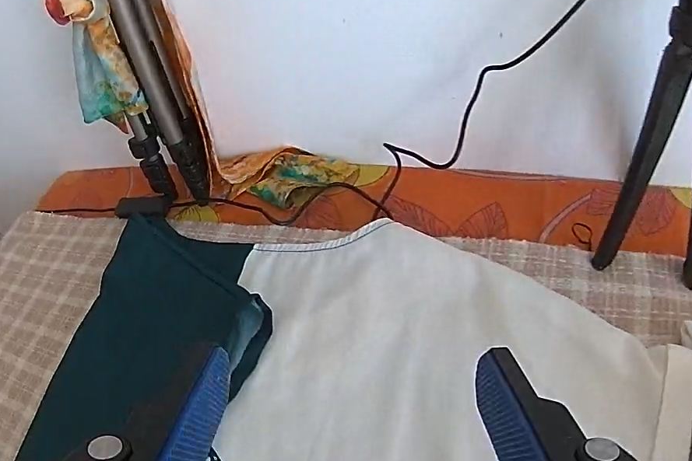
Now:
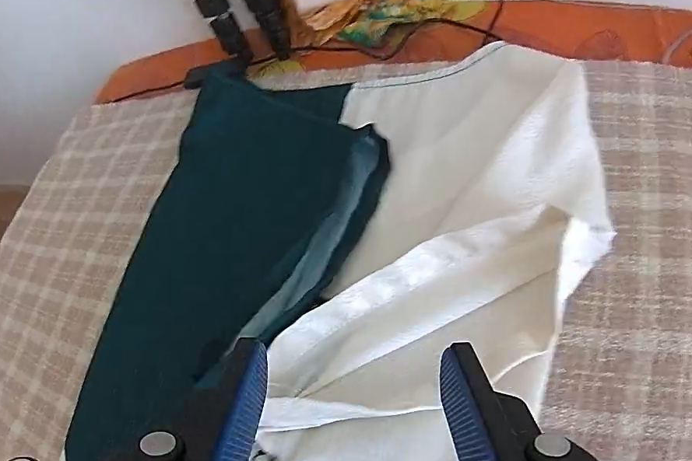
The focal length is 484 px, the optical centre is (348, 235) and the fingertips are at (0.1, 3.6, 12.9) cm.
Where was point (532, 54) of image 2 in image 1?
[411, 233]
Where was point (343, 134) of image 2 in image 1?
[238, 296]
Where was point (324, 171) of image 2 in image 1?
[219, 325]
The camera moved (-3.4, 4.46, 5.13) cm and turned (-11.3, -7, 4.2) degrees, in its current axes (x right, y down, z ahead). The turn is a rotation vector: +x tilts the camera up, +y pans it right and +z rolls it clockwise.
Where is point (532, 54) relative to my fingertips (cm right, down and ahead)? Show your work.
Match in image 1: (411, 233)
Lens distortion: too large to triangulate
Depth by eye ≈ 28.2 cm
Right of the camera ≈ 11.9 cm
Down from the camera ≈ -11.7 cm
Offset = (right, down, depth) - fingertips = (11.9, -11.7, 28.2) - (0.1, 3.6, 12.9) = (11.8, -15.3, 15.3) cm
Would the fingertips close on that exact spot? no
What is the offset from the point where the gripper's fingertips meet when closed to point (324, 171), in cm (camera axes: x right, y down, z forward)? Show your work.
Match in image 1: (219, 325)
Lens distortion: too large to triangulate
Depth by eye ≈ 29.1 cm
Right of the camera = (x - centre x) · depth / focal length = (324 - 348) · 29.1 / 484 = -1.4 cm
Down from the camera = (y - centre y) · depth / focal length = (171 - 235) · 29.1 / 484 = -3.8 cm
Offset = (right, down, depth) - fingertips = (-1.4, -3.8, 29.1) - (0.1, 3.6, 12.9) = (-1.5, -7.4, 16.2) cm
Would the fingertips close on that exact spot? no
